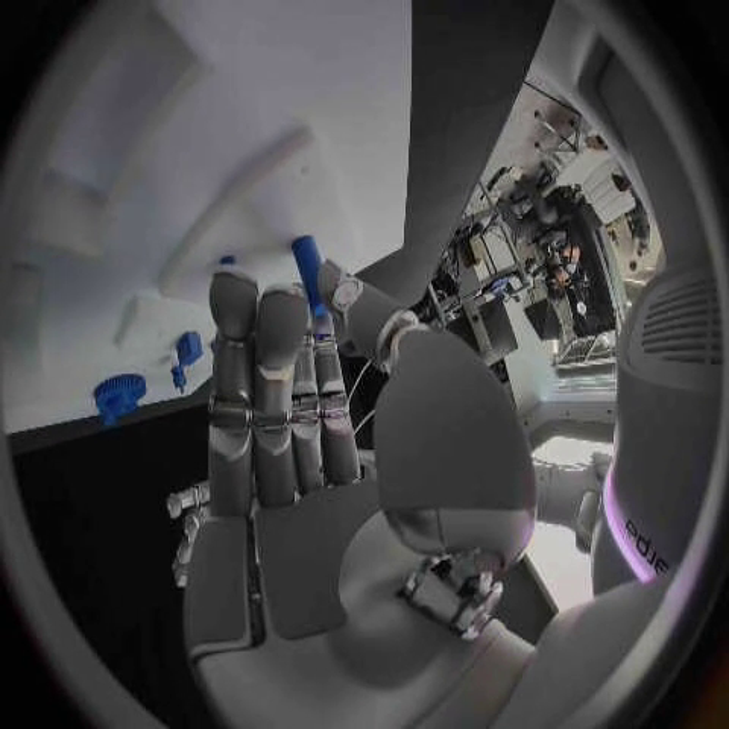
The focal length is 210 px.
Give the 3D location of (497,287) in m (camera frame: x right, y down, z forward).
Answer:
(0.916, -0.399, 1.127)

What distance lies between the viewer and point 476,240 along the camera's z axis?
42.57 inches

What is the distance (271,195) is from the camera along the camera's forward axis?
0.272 feet

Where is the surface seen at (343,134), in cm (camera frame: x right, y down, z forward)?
(-0.7, -8.6, 7.3)

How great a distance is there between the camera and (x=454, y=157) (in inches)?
4.43

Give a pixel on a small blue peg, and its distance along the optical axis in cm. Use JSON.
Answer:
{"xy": [304, 260], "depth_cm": 11.8}

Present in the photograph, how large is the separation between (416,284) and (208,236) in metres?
0.395

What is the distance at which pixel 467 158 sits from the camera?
0.116 meters

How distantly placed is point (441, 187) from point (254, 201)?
15.0cm

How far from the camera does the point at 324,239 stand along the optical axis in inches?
5.47

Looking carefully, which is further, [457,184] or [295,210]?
[457,184]

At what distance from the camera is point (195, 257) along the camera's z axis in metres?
0.085

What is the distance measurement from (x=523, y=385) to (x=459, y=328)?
2.492 meters

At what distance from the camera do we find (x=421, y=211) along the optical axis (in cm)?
17.0

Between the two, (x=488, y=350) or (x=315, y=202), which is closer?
(x=315, y=202)

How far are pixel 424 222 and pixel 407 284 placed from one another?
19.4 centimetres

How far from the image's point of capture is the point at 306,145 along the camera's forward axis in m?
0.070

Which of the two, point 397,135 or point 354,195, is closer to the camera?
point 397,135
